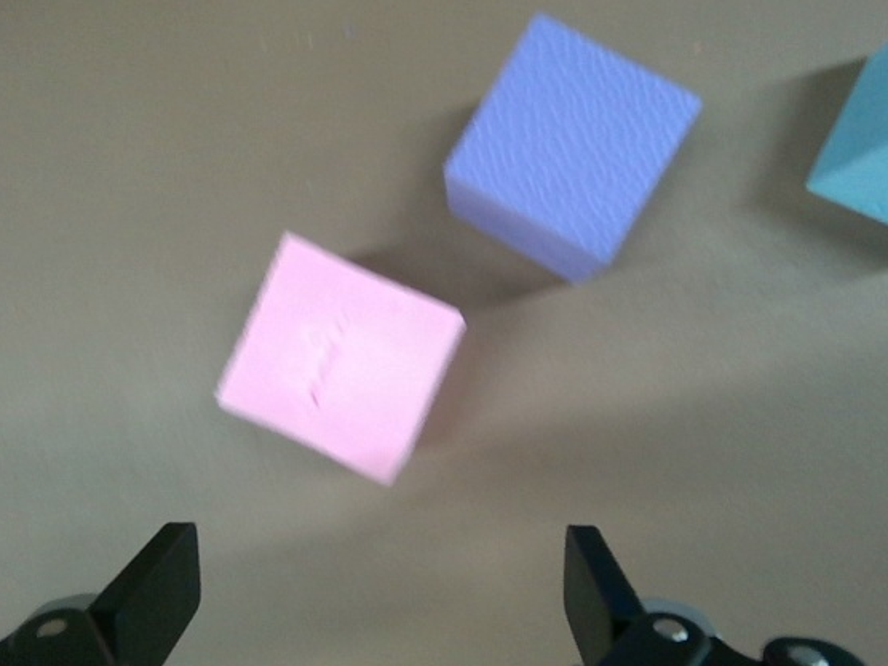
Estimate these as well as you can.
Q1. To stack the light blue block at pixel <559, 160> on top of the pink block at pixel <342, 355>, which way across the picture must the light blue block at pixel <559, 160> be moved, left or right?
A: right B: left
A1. B

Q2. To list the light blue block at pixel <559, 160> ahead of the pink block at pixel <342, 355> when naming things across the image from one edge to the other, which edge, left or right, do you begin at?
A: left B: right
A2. B

